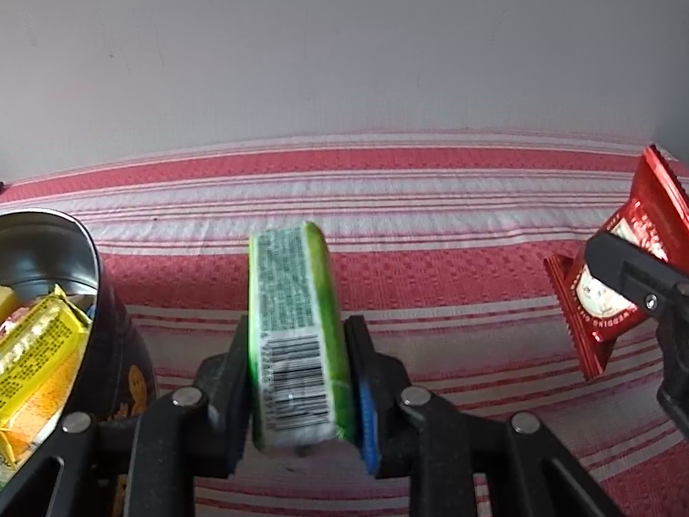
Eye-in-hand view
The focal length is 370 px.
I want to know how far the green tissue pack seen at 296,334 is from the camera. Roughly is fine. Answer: It's 4 in away.
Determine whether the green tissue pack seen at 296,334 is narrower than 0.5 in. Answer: nope
